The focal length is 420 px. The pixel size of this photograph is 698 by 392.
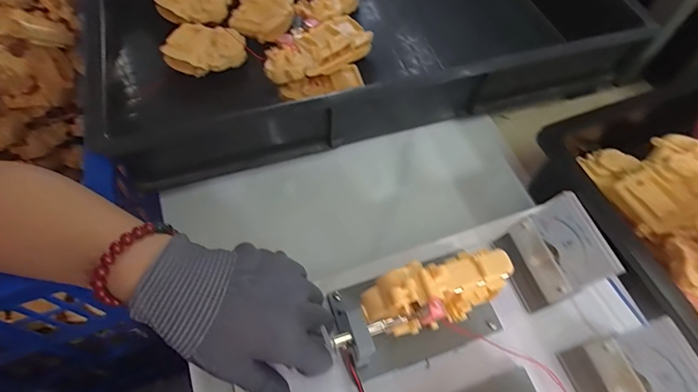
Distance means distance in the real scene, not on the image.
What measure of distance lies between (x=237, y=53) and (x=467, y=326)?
40.3 centimetres

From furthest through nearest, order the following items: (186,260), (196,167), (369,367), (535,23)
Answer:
(535,23) > (196,167) > (369,367) > (186,260)

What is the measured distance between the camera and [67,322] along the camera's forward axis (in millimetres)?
455

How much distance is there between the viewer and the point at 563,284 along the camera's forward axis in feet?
1.00

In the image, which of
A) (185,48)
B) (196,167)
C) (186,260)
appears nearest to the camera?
(186,260)

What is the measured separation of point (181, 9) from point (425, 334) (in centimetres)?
50.6

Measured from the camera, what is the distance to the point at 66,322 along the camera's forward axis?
1.493 feet

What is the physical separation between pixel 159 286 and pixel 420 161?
1.039 ft

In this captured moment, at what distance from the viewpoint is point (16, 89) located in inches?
23.41

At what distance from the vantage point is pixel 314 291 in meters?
0.30

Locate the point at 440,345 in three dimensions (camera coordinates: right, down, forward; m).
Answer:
(0.068, 0.112, 0.313)

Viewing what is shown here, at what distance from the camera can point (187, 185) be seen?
1.454 ft

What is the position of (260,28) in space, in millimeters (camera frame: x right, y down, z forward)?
(-113, -214, 535)

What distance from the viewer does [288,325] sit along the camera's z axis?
259 mm

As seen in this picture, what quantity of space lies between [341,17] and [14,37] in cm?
44.2

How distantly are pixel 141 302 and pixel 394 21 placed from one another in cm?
70.5

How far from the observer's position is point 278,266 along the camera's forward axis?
0.28m

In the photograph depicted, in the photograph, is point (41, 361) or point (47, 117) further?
point (47, 117)

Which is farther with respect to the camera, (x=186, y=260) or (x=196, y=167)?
(x=196, y=167)

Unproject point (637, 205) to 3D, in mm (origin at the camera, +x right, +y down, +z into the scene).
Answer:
(273, 9, 397)

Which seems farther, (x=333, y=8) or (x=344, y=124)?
(x=333, y=8)

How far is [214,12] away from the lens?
554 mm

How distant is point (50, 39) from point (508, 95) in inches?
23.48
